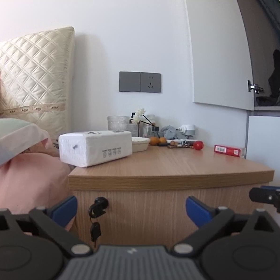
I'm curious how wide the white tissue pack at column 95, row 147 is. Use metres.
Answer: ~0.058 m
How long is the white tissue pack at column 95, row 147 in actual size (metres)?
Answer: ~0.156 m
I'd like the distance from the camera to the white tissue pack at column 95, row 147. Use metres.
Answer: ~0.299 m
